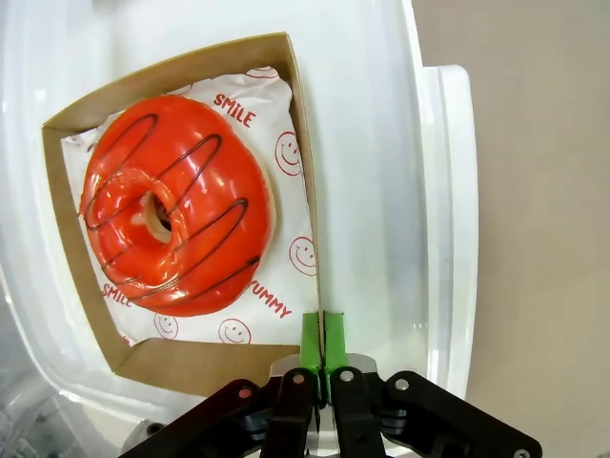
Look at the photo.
In this picture, how far from the camera is the red donut at pixel <176, 205>? In centimeters, please. A rough figure will do. 12
Does the cardboard holder at pixel <304, 144> sit beyond the 20 centimetres mark from the camera? no
What's the as-the-crow-flies distance from the cardboard holder at pixel <304, 144> to the red donut at pixel <176, 205>? In centimeters, please. A rough figure will do. 5
